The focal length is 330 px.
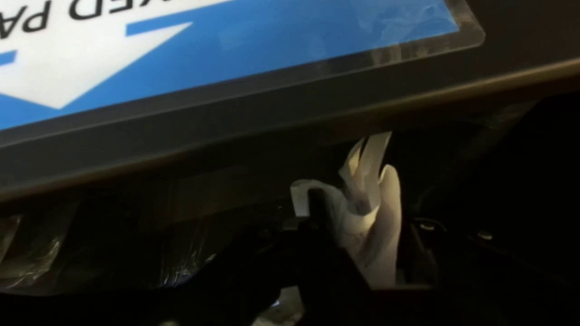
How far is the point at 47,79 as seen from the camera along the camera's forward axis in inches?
4.98

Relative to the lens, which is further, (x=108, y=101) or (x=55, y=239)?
(x=55, y=239)

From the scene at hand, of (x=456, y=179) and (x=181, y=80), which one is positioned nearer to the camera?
(x=181, y=80)

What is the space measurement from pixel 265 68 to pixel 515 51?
0.273 ft

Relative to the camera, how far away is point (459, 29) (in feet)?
0.376

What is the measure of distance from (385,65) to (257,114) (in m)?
0.046

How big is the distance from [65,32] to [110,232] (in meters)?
0.289

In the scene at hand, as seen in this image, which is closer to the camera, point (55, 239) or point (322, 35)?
point (322, 35)

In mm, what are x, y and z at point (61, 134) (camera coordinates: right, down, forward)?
(-80, -11, 116)

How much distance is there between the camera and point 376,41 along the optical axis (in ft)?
0.382

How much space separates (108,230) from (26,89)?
11.00 inches

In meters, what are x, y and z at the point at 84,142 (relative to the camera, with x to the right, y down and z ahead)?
(-0.071, -0.008, 0.114)

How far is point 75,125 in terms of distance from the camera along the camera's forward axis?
0.117 meters

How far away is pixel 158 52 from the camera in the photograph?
12.5 centimetres

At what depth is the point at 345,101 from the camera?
11.0cm

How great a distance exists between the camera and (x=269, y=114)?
11.1cm

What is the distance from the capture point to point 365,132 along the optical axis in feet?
0.382

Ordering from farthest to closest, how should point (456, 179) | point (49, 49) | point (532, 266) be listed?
point (456, 179) > point (49, 49) > point (532, 266)

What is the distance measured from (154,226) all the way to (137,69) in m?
0.398

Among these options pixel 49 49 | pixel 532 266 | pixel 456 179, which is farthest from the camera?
pixel 456 179

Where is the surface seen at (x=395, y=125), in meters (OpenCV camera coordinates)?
(0.037, -0.014, 0.116)

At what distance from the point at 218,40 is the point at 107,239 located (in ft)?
1.060

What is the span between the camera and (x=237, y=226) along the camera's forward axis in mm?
509
